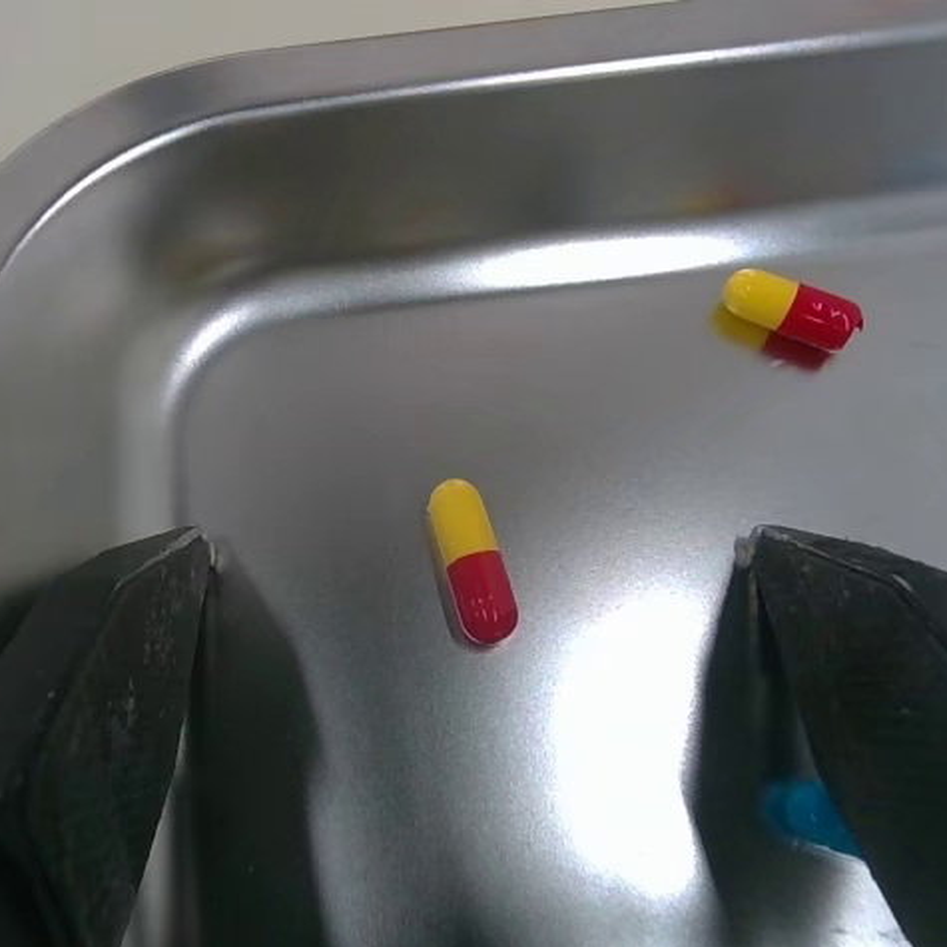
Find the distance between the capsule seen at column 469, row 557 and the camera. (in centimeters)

I'd say 9.9cm.

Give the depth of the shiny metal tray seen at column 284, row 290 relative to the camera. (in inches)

It's roughly 4.6in from the lens.

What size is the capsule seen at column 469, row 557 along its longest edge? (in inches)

Roughly 0.9in.

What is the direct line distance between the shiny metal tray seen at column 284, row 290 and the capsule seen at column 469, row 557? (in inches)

Straight line: 2.0in.

